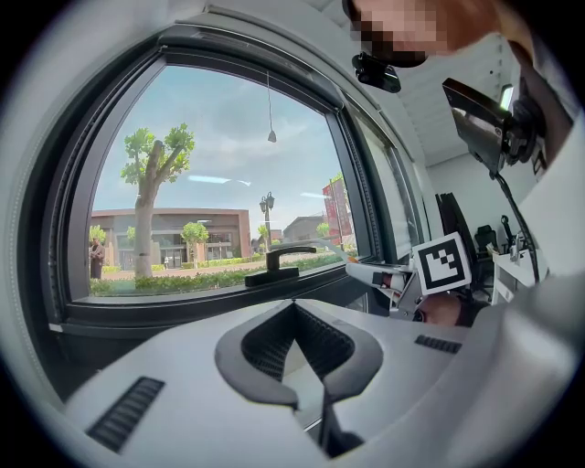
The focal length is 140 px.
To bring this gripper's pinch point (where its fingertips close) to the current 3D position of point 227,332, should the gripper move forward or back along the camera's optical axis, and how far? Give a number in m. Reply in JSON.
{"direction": "back", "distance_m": 0.051}

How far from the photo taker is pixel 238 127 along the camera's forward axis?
1.039ft

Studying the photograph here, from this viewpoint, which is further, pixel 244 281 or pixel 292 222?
pixel 292 222

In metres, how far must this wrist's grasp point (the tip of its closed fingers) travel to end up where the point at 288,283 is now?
0.16

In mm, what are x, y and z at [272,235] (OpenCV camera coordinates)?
(-45, 6, 325)

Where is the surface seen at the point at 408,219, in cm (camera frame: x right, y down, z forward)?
(158.7, -17.6, 155.0)

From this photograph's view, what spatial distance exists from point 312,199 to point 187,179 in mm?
336

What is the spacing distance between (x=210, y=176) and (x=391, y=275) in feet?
1.27

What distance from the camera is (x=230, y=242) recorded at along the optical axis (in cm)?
27.0

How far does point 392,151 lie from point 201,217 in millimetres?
2419

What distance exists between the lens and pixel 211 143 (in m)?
0.27

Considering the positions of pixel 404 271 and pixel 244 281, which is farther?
pixel 244 281

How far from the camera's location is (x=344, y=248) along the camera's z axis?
47.1 centimetres

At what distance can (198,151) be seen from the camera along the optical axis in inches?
10.08

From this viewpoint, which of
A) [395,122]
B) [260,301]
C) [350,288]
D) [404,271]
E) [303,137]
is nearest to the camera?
[404,271]

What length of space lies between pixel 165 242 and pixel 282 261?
9.33 inches

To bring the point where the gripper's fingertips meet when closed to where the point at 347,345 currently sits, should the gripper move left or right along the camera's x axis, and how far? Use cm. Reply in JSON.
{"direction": "right", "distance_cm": 2.0}

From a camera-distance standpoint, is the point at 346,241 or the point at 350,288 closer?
the point at 350,288

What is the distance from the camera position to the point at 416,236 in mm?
1474

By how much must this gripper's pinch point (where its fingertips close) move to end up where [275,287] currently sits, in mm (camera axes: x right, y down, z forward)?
(-38, 48, 133)

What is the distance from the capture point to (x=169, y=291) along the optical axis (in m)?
0.18

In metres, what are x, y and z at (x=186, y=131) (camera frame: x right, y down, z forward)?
(-0.254, -0.247, 0.241)

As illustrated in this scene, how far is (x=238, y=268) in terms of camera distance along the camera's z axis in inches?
10.54

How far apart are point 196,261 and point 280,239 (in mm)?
189

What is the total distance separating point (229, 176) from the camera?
290 millimetres

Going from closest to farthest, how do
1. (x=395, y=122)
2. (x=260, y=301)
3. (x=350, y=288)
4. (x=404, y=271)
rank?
(x=404, y=271), (x=260, y=301), (x=350, y=288), (x=395, y=122)

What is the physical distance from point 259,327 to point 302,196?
1.229 ft
